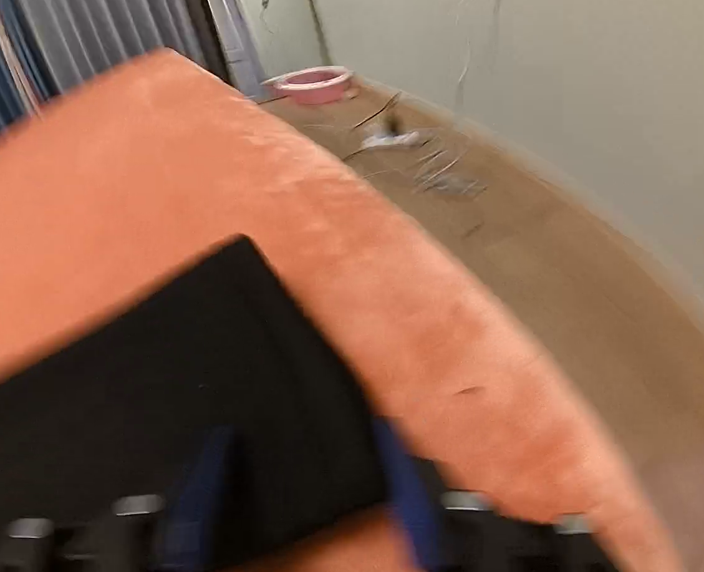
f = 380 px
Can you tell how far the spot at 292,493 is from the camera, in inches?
It's about 4.0 in away.
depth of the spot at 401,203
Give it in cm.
Around 107.8 cm.
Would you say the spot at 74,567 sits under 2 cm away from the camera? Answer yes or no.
No
